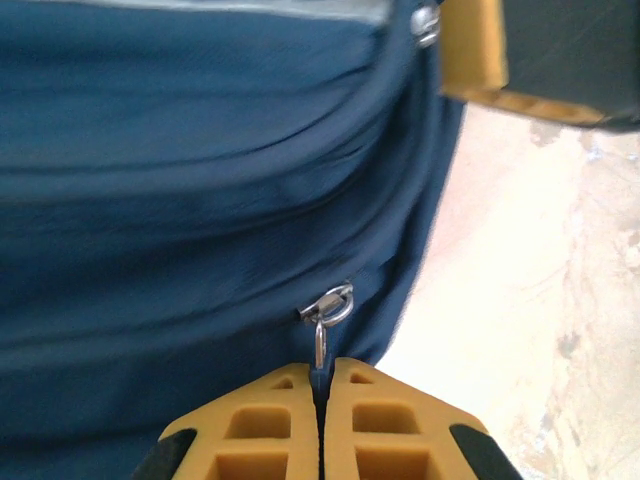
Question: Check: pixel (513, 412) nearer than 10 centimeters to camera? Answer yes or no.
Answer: No.

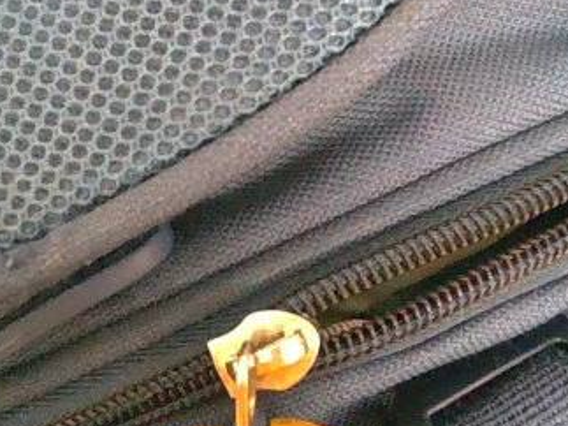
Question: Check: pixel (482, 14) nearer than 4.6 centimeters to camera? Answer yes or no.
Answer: No.

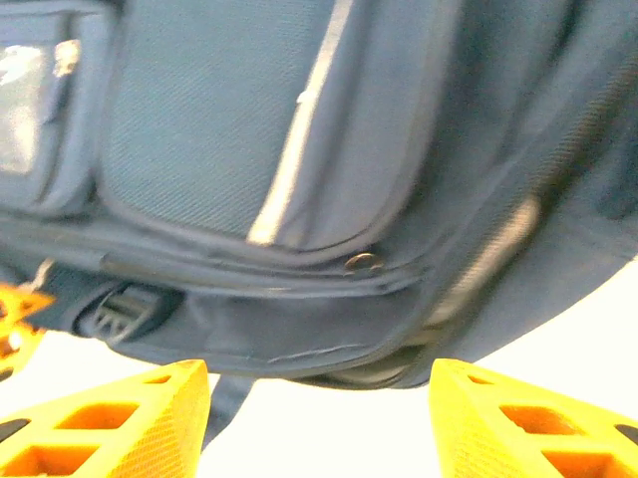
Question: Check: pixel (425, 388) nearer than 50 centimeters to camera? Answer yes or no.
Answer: Yes.

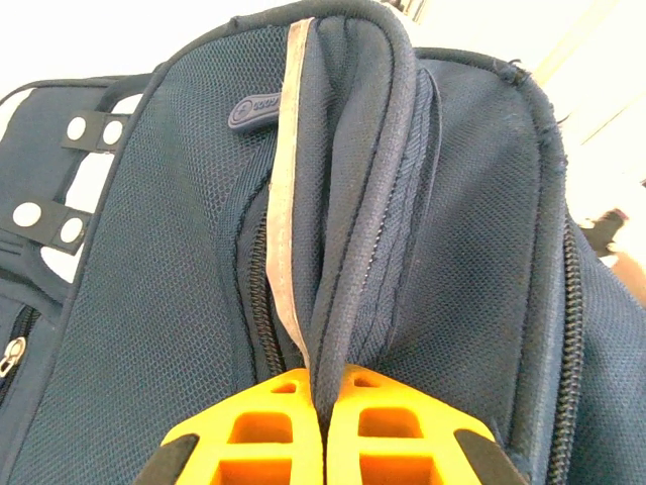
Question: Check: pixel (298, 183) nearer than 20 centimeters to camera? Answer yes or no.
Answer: Yes.

